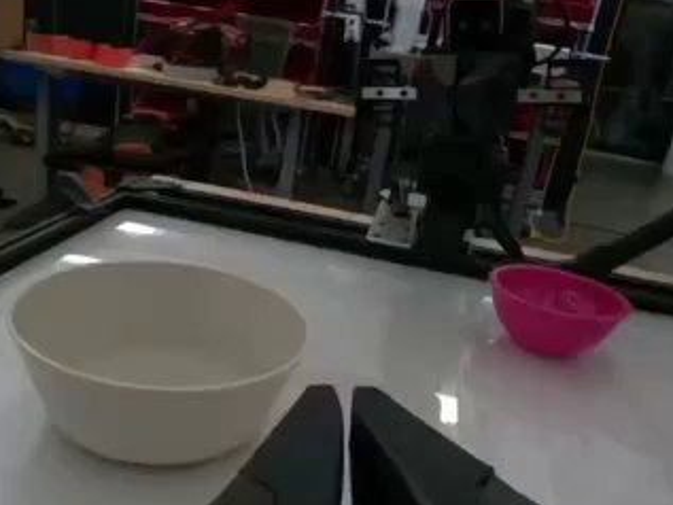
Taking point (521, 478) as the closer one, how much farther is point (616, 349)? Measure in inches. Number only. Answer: 8.2
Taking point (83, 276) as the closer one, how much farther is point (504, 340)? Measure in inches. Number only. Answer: 6.5
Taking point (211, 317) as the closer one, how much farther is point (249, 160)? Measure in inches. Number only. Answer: 117.4
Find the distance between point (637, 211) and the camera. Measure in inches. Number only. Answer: 148.0
